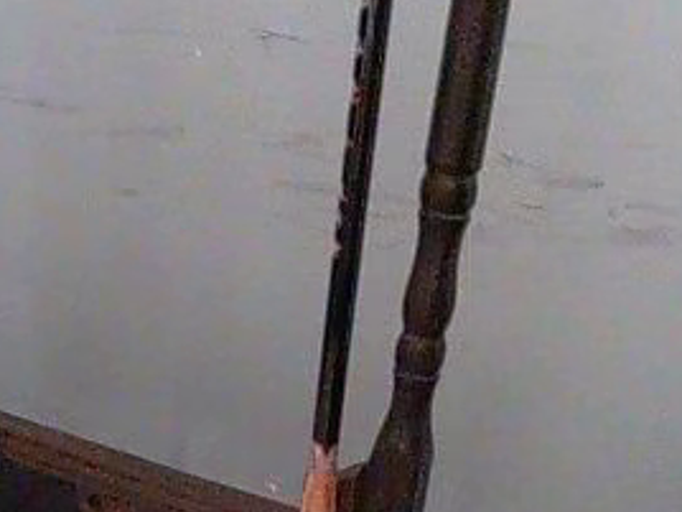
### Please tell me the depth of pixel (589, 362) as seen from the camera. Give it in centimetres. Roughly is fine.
The camera is 40 cm from pixel (589, 362).

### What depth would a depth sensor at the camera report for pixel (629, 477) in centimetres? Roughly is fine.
The depth is 41 cm.

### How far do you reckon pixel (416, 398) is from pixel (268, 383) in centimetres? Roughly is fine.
Straight line: 22 cm.

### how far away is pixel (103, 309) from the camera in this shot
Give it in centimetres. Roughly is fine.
Estimated at 49 cm.

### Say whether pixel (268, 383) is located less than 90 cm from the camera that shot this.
yes

